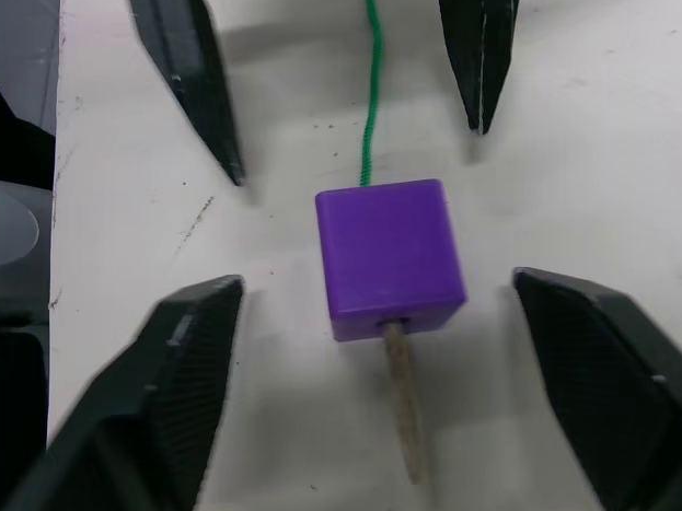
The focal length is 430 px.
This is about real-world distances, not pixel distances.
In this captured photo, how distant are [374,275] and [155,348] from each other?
4.3 cm

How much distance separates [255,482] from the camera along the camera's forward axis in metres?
0.096

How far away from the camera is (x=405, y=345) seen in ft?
0.316

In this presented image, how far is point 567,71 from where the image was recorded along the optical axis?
0.140 meters

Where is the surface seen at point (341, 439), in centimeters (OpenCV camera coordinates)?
(0.0, 4.3, 10.0)

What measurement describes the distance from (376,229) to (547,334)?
0.142 feet

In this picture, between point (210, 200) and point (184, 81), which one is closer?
point (184, 81)

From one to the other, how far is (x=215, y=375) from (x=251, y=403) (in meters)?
0.026

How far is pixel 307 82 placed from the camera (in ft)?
0.461

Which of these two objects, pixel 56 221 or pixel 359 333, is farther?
pixel 56 221

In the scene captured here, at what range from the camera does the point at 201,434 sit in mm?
75

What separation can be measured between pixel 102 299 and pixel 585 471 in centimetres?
11.9

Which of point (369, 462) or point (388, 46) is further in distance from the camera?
point (388, 46)

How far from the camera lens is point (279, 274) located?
11.6 cm

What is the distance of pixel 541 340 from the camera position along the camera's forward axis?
0.095 meters

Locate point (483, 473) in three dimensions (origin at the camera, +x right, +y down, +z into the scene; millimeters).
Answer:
(32, 49, 96)

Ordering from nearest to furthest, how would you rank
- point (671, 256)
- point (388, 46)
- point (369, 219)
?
point (369, 219) < point (671, 256) < point (388, 46)

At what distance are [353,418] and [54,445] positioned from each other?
6.3 centimetres

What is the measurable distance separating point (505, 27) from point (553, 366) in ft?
0.266

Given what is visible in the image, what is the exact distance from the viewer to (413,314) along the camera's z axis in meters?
0.089

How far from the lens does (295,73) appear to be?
0.465ft

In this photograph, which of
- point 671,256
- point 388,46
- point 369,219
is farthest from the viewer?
point 388,46

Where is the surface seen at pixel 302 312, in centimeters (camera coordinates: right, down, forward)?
(-1.0, 1.5, 11.2)
